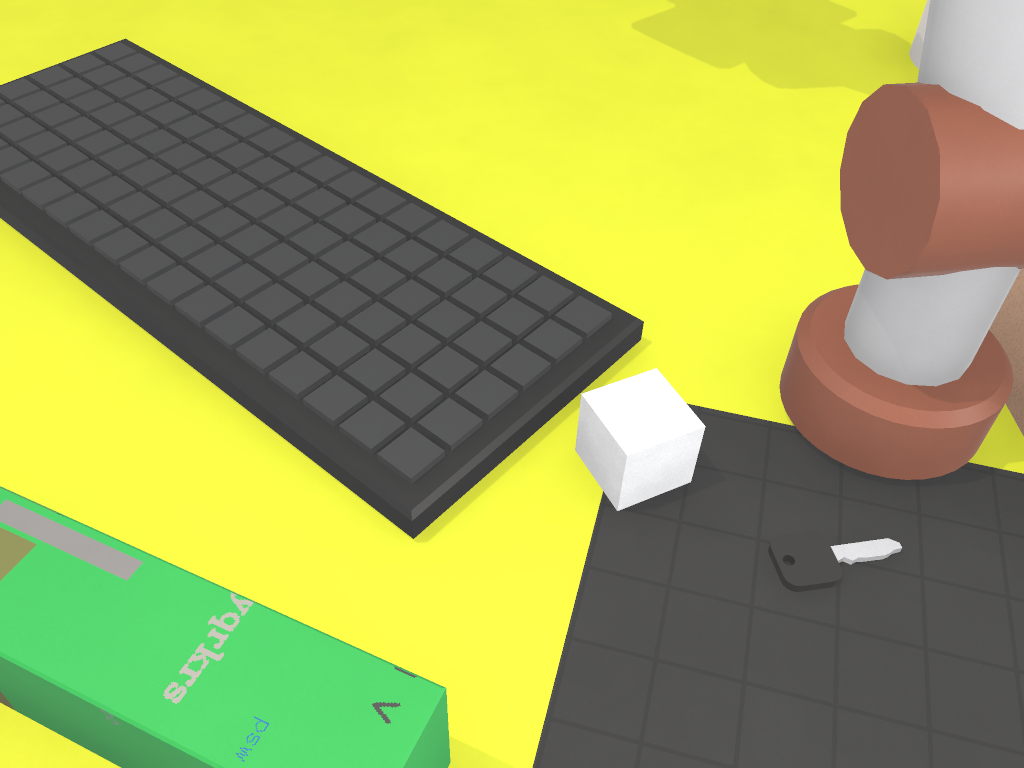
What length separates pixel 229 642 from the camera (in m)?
0.229

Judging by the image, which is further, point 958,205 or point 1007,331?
point 1007,331

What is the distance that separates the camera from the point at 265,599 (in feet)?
0.949

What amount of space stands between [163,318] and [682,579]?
0.717 ft

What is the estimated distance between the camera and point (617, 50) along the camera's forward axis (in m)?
0.558

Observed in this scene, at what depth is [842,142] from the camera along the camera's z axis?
0.490 m

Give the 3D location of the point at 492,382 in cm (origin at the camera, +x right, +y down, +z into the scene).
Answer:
(-0.7, -0.1, 33.5)

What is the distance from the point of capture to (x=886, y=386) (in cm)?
31.2

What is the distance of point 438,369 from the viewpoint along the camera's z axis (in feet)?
1.111

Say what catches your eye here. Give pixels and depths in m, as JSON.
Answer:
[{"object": "keyboard", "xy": [299, 278], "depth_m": 0.373}]

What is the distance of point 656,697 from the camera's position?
0.269 m

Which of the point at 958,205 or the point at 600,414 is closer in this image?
the point at 958,205

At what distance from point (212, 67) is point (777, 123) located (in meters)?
0.320

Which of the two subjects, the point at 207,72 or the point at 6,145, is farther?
the point at 207,72

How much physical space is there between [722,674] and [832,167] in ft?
0.974

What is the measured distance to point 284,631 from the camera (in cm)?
23.1

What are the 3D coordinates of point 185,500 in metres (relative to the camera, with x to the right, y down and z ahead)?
(-0.111, 0.040, 0.315)

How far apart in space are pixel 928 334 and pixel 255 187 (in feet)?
0.941
